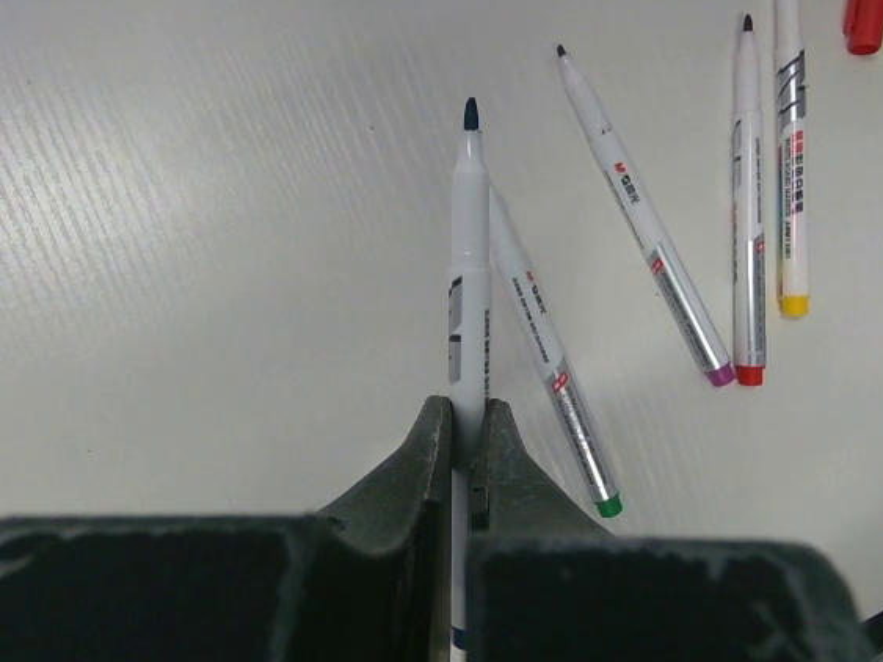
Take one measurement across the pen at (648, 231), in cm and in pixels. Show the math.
Real span ≈ 13.4 cm
Opposite edges: (557, 48), (725, 385)
Span in the image = √((725 - 557)² + (385 - 48)²) = 377 px
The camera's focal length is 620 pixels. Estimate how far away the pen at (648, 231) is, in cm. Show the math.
Distance = focal length · real span / span in the image = 620 · 13.4 / 377 = 22.0 cm
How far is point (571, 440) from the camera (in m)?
0.217
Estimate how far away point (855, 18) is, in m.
0.231
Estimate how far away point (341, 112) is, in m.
0.194
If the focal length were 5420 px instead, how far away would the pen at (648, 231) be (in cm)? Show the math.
Distance = focal length · real span / span in the image = 5420 · 13.4 / 377 = 192.6 cm
